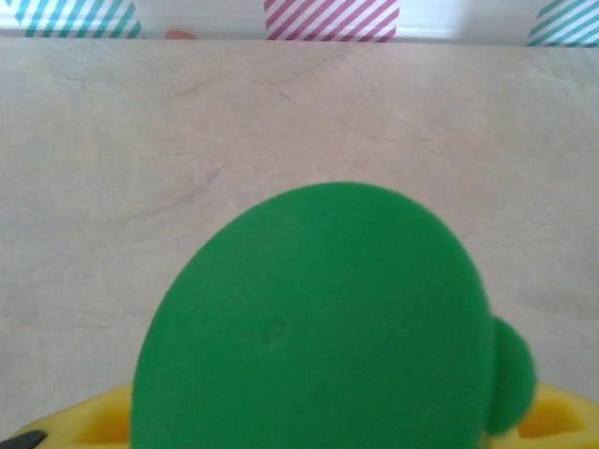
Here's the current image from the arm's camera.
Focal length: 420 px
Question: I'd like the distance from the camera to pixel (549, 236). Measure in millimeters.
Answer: 193 millimeters, roughly.

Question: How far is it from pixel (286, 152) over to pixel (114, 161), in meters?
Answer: They're about 0.093 meters apart.

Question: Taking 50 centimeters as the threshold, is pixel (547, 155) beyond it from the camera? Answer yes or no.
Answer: no

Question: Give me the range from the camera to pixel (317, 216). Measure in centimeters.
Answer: I'd say 6.1 centimeters.

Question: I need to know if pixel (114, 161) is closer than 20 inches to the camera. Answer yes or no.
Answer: yes

